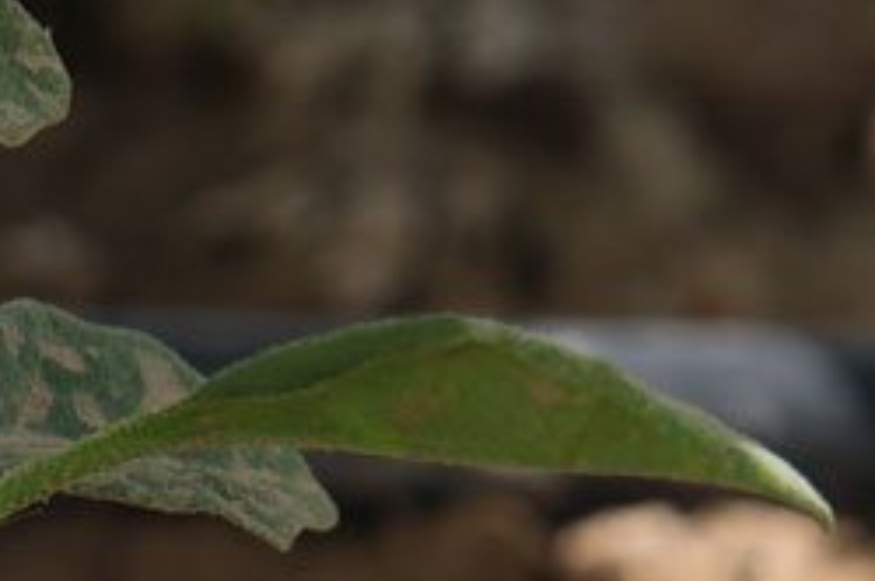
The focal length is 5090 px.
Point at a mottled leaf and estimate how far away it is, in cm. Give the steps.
Position in the image: (460, 411)
Edge pixels: (110, 432), (810, 488)
Size in the image = √((810 − 110)² + (488 − 432)²) = 702 px
Physical size ≈ 7.5 cm
Depth = focal length × physical size / size in the image = 5090 × 7.5 / 702 = 54.4 cm
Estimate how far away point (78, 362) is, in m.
0.634
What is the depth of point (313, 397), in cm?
55.8
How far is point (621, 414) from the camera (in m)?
0.537
